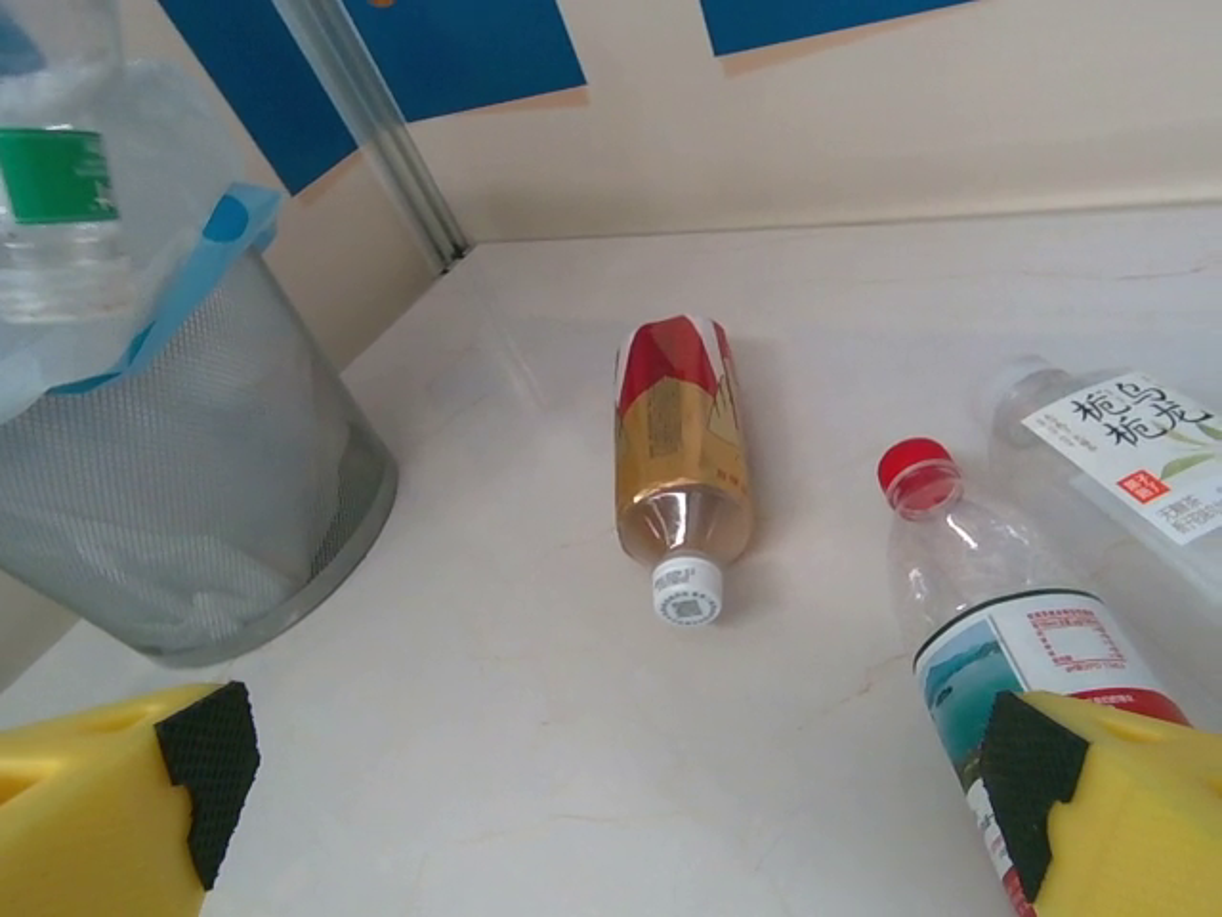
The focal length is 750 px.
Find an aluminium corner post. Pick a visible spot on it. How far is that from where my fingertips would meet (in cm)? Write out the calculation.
Where the fingertips would meet: at (617, 727), depth ≈ 9.4 cm
Aluminium corner post: at (373, 134), depth ≈ 78.0 cm
Ahead = object depth - fingertip depth = 78.0 - 9.4 = 68.6 cm
Right of the fingertips ≈ -24.6 cm
Down from the fingertips ≈ -37.2 cm
Distance = sqrt(ahead^2 + right^2 + down^2) = sqrt(68.6^2 + (-24.6)^2 + (-37.2)^2) = 81.8 cm
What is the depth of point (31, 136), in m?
0.283
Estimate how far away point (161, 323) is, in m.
0.353
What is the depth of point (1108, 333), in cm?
38.9
